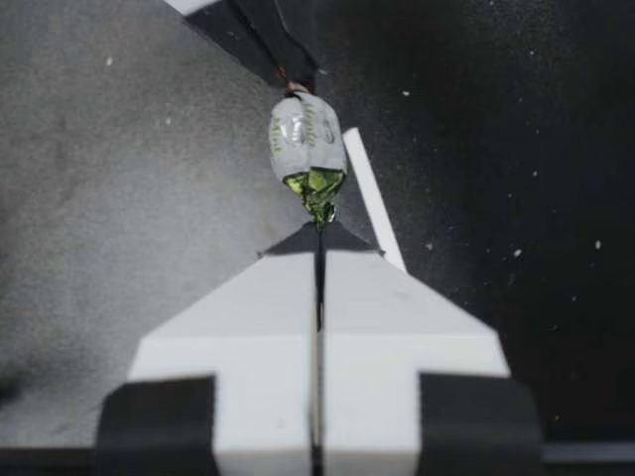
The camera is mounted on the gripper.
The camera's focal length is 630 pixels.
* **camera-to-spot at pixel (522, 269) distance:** 12.9 inches.
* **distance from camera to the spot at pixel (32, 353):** 16.9 inches.
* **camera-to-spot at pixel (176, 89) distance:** 15.9 inches.
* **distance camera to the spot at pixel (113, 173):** 16.4 inches.
